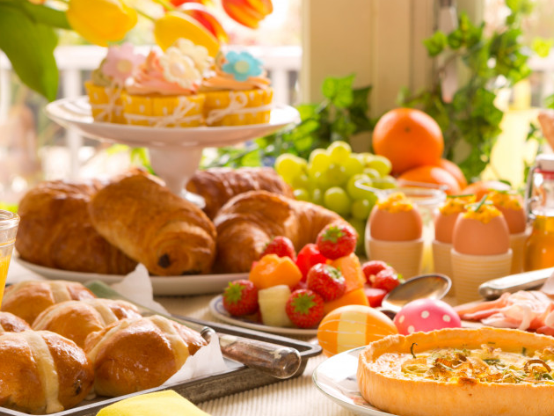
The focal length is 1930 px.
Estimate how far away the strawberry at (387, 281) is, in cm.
157.5
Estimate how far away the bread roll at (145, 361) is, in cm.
130.4
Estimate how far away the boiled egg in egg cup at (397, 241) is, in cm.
167.9
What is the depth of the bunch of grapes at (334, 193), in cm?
195.0
